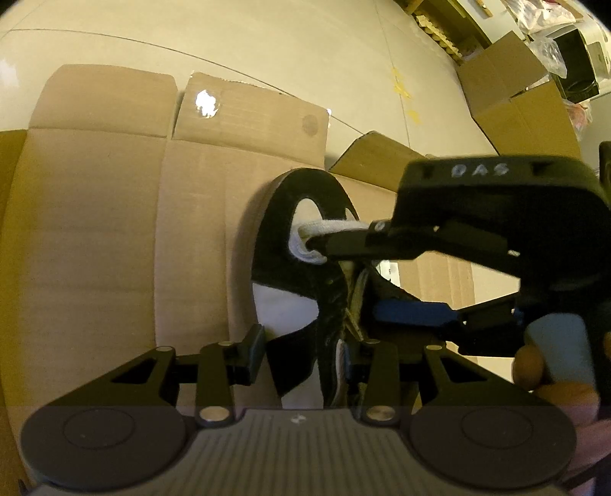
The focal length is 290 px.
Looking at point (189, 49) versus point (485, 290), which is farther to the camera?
point (485, 290)

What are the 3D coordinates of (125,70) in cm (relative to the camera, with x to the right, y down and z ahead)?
(-15.1, -17.0, 17.0)

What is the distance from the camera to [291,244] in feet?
0.55

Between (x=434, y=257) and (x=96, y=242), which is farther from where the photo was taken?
(x=434, y=257)

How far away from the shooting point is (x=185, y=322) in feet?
0.59

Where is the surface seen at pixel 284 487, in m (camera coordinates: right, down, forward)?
(-0.002, 0.037, 0.037)

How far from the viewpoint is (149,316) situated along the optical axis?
0.17m

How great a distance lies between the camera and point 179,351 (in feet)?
0.56

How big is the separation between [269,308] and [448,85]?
900 millimetres

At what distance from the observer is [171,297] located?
0.18 m

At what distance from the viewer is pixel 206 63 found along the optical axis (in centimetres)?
23.3

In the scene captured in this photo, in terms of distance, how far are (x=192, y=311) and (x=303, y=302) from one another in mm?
80

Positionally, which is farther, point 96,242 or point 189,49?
point 189,49

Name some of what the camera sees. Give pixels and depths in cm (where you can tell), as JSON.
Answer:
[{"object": "white lace", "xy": [332, 228]}, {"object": "black-and-white shoe", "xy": [302, 267], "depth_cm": 16.2}]

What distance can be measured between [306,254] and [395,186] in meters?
0.21

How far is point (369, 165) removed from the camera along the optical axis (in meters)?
0.28

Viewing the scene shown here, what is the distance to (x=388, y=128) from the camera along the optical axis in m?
0.37

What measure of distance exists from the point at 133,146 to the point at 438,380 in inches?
9.20
